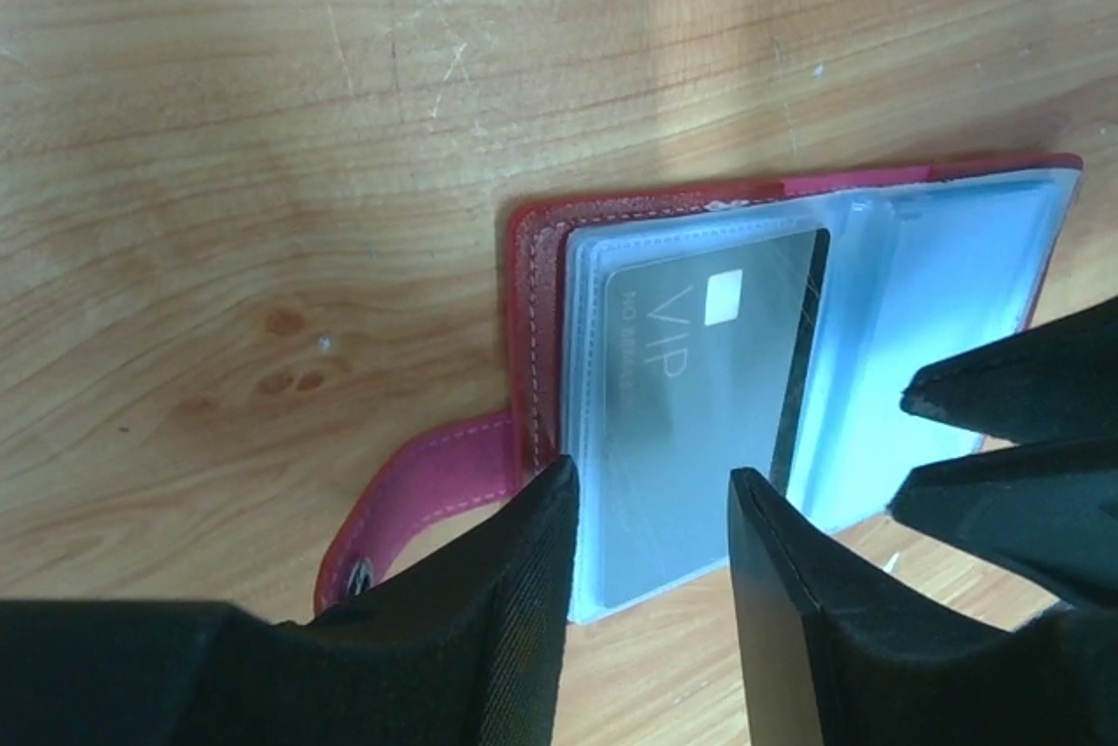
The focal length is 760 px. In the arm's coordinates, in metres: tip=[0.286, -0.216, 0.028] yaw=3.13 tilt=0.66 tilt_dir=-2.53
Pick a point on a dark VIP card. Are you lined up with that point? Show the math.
Dark VIP card: at (708, 315)
Where the gripper would land, going straight down: (628, 454)
Offset right in the picture: about 0.018 m
Offset up in the picture: about 0.028 m
Picture right, in the arm's axes = (cos(yaw), sin(yaw)) = (cos(3.13), sin(3.13)) = (-1.000, 0.012)
Picture up, in the arm's axes = (-sin(yaw), cos(yaw)) = (-0.012, -1.000)
Move = offset right * picture right + offset up * picture up = 0.018 * (-1.000, 0.012) + 0.028 * (-0.012, -1.000) = (-0.018, -0.028) m
Target = tip + move = (0.286, -0.216) + (-0.018, -0.028) = (0.268, -0.244) m
Distance to move = sqrt((-0.018)^2 + (-0.028)^2) = 0.033 m
Lined up (within 0.02 m)? 0.033 >= 0.02, so no
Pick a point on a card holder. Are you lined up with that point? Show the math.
Card holder: at (904, 218)
Where the gripper would land, going straight down: (628, 454)
Offset right in the picture: about 0.069 m
Offset up in the picture: about 0.041 m
Picture right, in the arm's axes = (cos(yaw), sin(yaw)) = (cos(3.13), sin(3.13)) = (-1.000, 0.012)
Picture up, in the arm's axes = (-sin(yaw), cos(yaw)) = (-0.012, -1.000)
Move = offset right * picture right + offset up * picture up = 0.069 * (-1.000, 0.012) + 0.041 * (-0.012, -1.000) = (-0.069, -0.040) m
Target = tip + move = (0.286, -0.216) + (-0.069, -0.040) = (0.217, -0.256) m
Distance to move = sqrt((-0.069)^2 + (-0.040)^2) = 0.080 m
Lined up (within 0.02 m)? 0.080 >= 0.02, so no
